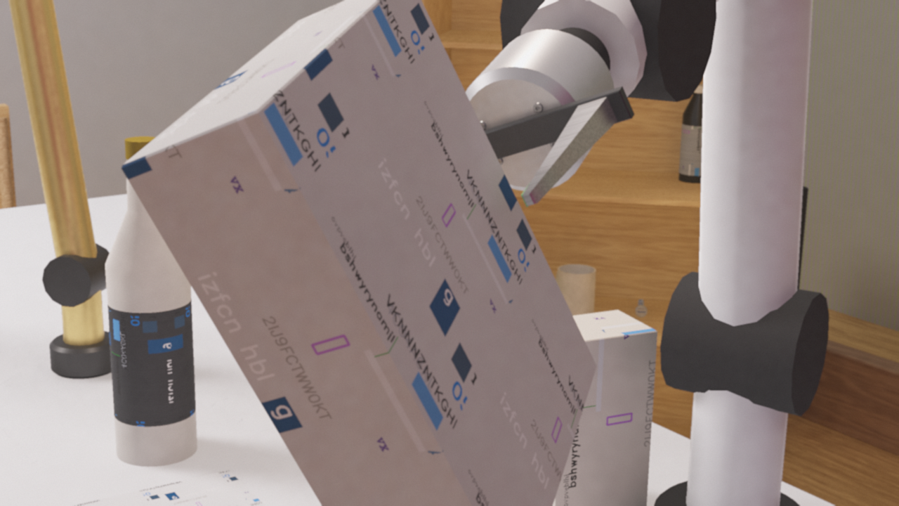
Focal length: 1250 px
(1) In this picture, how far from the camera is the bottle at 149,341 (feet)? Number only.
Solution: 3.7
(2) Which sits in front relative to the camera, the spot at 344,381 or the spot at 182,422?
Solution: spot at 344,381
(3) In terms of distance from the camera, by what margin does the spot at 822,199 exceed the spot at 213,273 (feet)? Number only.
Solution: 12.6
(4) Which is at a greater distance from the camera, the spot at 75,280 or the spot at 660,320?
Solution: spot at 660,320
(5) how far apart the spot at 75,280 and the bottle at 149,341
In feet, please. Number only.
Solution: 0.9
